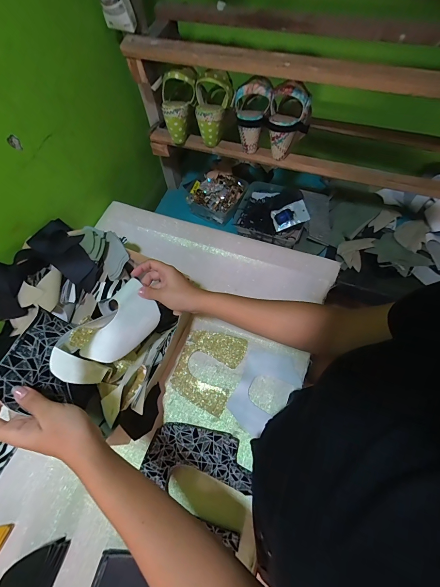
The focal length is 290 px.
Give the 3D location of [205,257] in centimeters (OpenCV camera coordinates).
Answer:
(-3.6, -8.7, 68.8)

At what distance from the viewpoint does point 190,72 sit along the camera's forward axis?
0.65 m

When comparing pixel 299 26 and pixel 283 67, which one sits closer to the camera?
pixel 283 67

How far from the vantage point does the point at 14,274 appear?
528mm

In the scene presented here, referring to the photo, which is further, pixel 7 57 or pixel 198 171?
pixel 198 171

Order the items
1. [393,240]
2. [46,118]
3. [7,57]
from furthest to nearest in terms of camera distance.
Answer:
[393,240], [46,118], [7,57]

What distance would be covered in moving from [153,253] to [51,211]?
23.7 cm

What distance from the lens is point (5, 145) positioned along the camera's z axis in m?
0.50

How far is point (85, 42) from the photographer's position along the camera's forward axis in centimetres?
59.2

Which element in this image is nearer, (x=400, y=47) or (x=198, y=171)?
(x=400, y=47)

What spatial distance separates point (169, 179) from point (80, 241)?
19.48 inches

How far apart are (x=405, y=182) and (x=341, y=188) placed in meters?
0.26

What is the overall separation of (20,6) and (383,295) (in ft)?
3.14

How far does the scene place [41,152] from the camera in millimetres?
565

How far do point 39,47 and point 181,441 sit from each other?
75.0 centimetres

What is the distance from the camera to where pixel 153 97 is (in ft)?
2.38

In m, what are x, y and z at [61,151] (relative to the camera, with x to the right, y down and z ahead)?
(-0.337, -0.302, 0.610)

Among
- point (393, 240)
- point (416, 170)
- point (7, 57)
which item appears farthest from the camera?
point (416, 170)

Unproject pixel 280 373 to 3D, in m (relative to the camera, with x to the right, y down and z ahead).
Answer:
(0.123, 0.162, 0.578)

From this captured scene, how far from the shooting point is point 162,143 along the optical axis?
2.513 ft

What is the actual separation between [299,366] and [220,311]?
240 millimetres

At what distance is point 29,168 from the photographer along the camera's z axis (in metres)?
0.55

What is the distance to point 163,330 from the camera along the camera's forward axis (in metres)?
0.59
